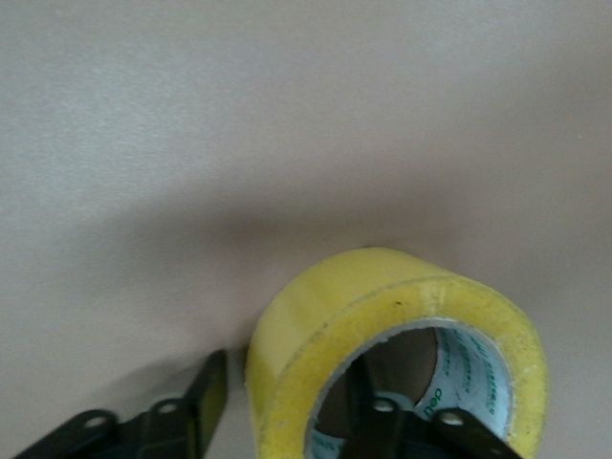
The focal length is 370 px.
In the real scene, the surface at (455, 401) and the surface at (563, 26) are separated by 174 millimeters, point to point.
In the real scene, the surface at (462, 226) and the surface at (411, 343) are separated by 59 millimeters, point to point.
In the real scene, the surface at (195, 324) and the surface at (301, 172) are separated by 72 millimeters, point to point.
Weighing the surface at (61, 122) against the surface at (462, 226) for camera distance, the nearer is the surface at (61, 122).
The depth of the surface at (563, 26) is 166 millimeters.
Of the two, the surface at (301, 172) and the surface at (411, 343), the one nearest the camera is the surface at (301, 172).
The surface at (195, 324) appears at a camera distance of 144 millimeters.
The depth at the surface at (455, 401) is 159 millimeters.
